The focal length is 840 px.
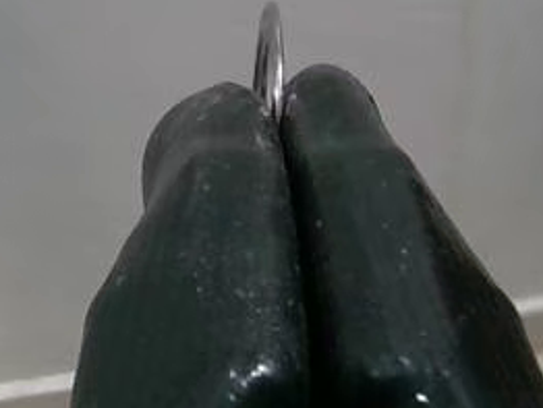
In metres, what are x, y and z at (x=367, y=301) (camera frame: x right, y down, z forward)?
(0.007, 0.007, 0.062)

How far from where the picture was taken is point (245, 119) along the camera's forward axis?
0.080 m

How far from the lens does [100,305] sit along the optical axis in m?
0.064

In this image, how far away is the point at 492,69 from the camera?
0.768 metres

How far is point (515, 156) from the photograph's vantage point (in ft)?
2.730

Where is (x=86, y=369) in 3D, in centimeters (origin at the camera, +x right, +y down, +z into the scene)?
(-1.3, 1.2, 6.1)

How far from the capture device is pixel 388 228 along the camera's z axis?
0.066m

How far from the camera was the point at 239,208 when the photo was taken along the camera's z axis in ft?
0.218

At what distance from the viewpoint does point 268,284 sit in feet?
0.203

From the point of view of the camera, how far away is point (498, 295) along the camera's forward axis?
6.7cm

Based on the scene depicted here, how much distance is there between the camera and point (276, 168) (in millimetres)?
74

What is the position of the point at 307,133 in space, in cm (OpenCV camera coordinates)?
(0.3, -0.7, 8.0)
